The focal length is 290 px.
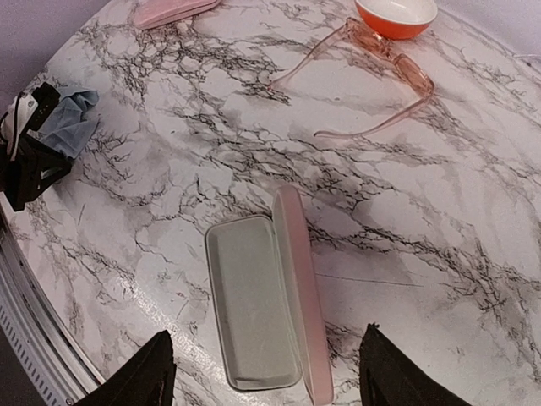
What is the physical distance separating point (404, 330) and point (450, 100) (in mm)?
274

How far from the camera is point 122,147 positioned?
0.347 meters

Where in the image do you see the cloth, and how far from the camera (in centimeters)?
[68,123], 38.2 centimeters

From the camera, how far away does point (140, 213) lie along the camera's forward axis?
1.023ft

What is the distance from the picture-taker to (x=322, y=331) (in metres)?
0.173

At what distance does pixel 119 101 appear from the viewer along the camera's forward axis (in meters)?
0.375

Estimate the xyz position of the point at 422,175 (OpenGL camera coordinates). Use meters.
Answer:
(0.167, 0.027, -0.276)

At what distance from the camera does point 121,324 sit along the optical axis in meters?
0.274

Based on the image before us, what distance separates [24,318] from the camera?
295 mm

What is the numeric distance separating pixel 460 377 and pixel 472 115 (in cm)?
29.9

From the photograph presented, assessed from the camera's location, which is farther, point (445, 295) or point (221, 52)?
point (221, 52)

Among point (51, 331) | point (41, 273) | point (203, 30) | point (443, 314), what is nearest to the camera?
point (443, 314)

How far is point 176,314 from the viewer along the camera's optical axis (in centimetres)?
27.1

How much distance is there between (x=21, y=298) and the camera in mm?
306

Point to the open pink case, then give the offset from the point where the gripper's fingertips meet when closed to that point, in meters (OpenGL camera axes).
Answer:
(258, 309), offset (-0.006, -0.048, -0.165)

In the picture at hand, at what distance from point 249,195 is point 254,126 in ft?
0.272

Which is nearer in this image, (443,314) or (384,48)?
(443,314)

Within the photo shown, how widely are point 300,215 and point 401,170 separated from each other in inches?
5.95

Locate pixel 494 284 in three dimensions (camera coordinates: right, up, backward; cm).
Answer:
(23.8, -8.6, -22.8)
